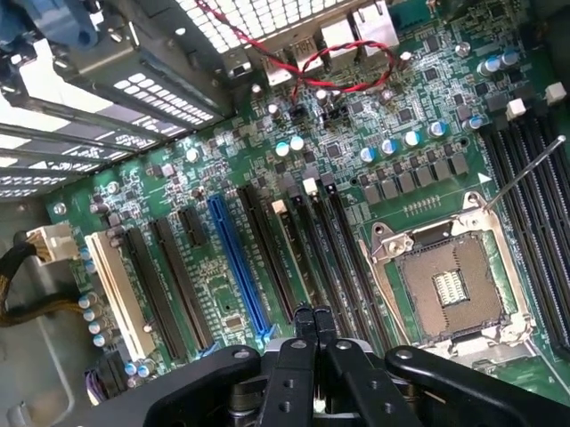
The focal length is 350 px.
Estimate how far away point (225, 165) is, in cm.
22.0
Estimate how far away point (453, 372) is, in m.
0.094
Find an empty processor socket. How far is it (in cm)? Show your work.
Location: (449, 289)
Edges: (389, 301), (513, 261)
Span in pixels = √((513 − 389)² + (301 − 261)²) = 130 px
Physical span ≈ 7.6 cm
Depth = focal length × physical span ÷ span in pixels = 350 × 7.6 ÷ 130 = 20.5 cm
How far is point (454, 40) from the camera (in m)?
0.198
